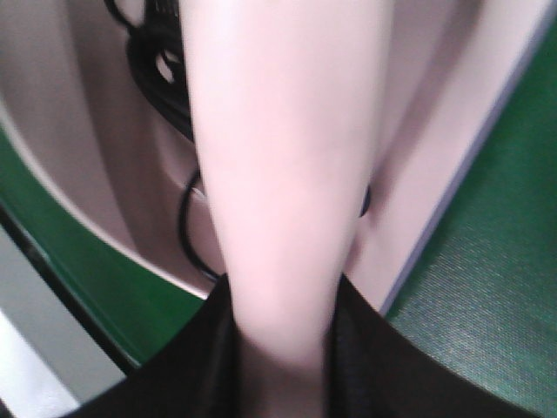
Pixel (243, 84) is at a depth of 7.9 cm.
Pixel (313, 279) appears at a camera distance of 9.1 cm.
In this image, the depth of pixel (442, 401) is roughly 6.0 cm.
